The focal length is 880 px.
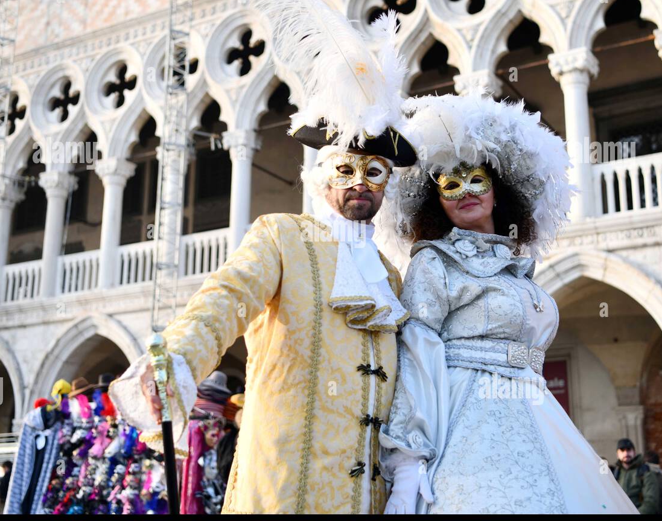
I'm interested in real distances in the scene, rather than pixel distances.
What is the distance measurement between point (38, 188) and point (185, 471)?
1107cm

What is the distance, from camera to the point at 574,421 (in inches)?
412

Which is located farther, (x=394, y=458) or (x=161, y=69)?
(x=161, y=69)

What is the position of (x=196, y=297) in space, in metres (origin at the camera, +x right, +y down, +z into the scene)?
(-0.31, 0.09, 2.06)

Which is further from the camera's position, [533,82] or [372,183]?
[533,82]

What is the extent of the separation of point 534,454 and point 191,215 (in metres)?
12.2

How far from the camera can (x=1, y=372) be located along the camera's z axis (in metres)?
15.3

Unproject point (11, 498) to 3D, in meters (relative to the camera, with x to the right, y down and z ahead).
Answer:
(-2.31, 1.73, 6.42)

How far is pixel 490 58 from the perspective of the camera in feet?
31.6

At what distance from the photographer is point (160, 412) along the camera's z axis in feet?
5.77

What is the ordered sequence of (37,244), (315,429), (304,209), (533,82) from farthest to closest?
(37,244), (533,82), (304,209), (315,429)

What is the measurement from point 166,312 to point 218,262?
2.92ft

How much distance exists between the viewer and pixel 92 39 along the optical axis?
12570 mm

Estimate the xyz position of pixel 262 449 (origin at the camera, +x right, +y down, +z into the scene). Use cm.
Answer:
(-18, 48, 226)

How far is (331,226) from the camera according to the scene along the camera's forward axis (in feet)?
8.42

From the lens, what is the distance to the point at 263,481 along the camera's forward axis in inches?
87.7

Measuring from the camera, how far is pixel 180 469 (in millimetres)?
6198

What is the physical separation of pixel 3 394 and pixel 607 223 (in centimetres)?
1126

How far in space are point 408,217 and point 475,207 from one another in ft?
0.87

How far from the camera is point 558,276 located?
8.72 m

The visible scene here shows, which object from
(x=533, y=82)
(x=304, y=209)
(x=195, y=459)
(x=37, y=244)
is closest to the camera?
(x=195, y=459)

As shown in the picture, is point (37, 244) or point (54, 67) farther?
point (37, 244)

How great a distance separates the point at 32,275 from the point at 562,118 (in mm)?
7639
